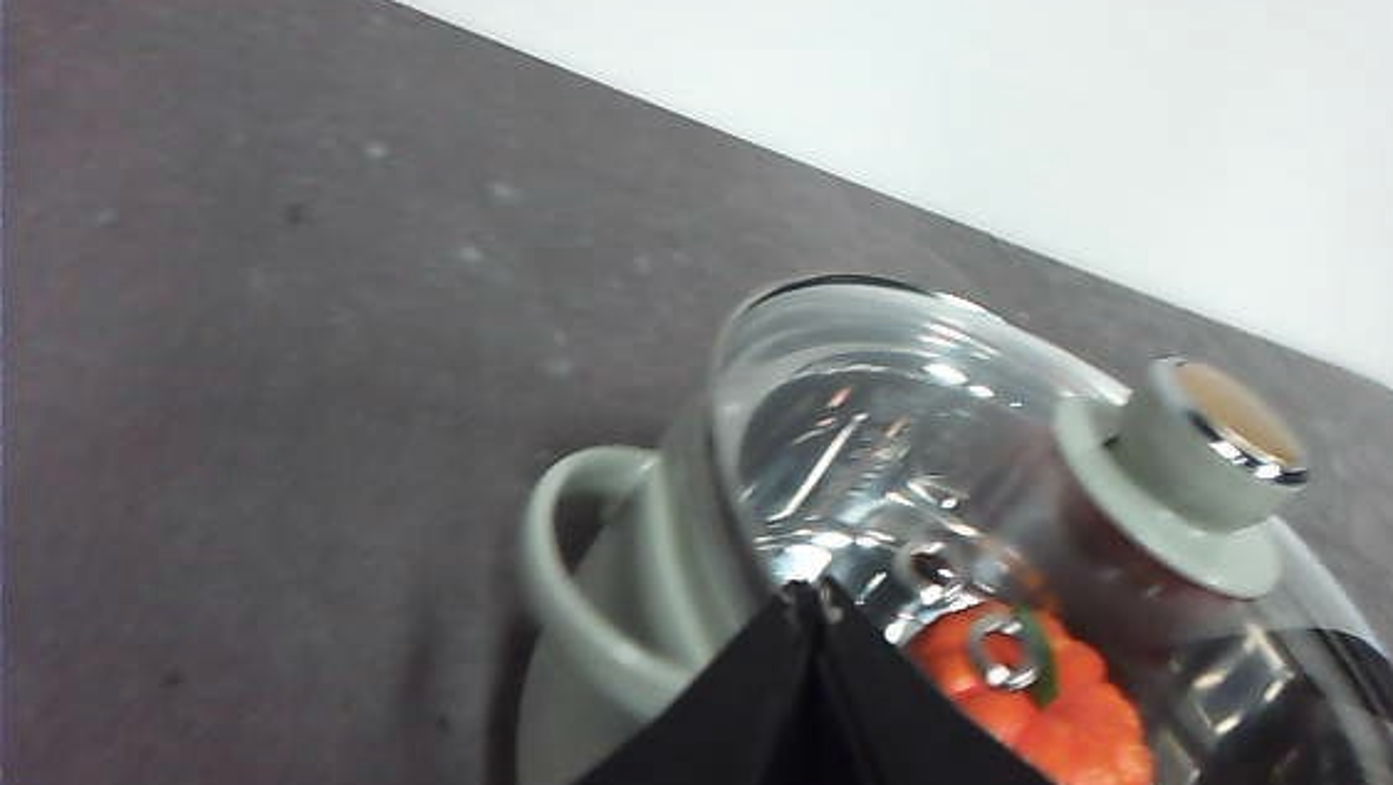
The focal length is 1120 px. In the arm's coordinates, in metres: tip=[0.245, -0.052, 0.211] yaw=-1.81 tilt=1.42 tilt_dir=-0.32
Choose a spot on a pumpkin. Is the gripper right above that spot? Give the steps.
Pumpkin: at (1052, 709)
Spot straight below the gripper: below the image
Gap right in the image ≈ 0.124 m
Gap up in the image ≈ 0.122 m
Image right, in the arm's axes = (cos(yaw), sin(yaw)) = (cos(-1.81), sin(-1.81)) = (-0.237, -0.972)
Image up, in the arm's axes = (-sin(yaw), cos(yaw)) = (0.972, -0.237)
Move = gap right · image right + gap up · image up = 0.124 · (-0.237, -0.972) + 0.122 · (0.972, -0.237) = (0.089, -0.149) m
Goal = tip + move = (0.245, -0.052) + (0.089, -0.149) = (0.334, -0.201) m
Distance to move = √(0.089² + (-0.149)²) = 0.174 m
Lined up (within 0.02 m)? 0.174 ≥ 0.02, so no
